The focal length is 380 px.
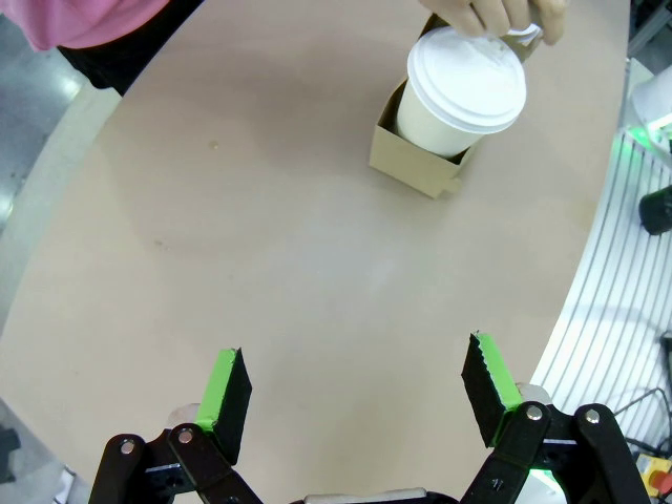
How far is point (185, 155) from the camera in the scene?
0.409 m

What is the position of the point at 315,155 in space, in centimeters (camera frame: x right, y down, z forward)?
(-2.2, -11.1, 40.8)

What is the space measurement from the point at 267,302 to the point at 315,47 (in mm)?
316

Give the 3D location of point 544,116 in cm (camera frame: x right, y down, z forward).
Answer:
(26.9, -18.2, 41.7)

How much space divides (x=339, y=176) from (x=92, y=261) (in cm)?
30.9

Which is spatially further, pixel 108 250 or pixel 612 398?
pixel 612 398

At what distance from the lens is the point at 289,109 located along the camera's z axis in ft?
1.364

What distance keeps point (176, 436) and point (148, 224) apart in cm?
36.3

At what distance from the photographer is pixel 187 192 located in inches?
15.86

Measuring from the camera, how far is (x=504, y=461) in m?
0.070

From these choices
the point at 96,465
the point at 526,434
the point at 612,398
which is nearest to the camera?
the point at 526,434

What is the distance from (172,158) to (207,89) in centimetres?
9.7

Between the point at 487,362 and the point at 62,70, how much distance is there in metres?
2.268

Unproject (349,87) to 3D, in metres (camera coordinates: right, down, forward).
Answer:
(0.016, -0.200, 0.419)

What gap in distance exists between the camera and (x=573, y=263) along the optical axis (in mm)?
392

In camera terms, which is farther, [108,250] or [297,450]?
[108,250]

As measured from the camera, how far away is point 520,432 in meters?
0.078

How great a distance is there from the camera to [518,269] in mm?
390

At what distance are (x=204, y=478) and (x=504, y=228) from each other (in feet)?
1.304

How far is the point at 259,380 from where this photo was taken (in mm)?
375

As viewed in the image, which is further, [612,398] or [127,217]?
[612,398]

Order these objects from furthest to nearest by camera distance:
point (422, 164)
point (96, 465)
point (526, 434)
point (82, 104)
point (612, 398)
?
point (82, 104) > point (612, 398) > point (96, 465) > point (422, 164) > point (526, 434)

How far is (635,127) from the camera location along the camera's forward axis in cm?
56.8
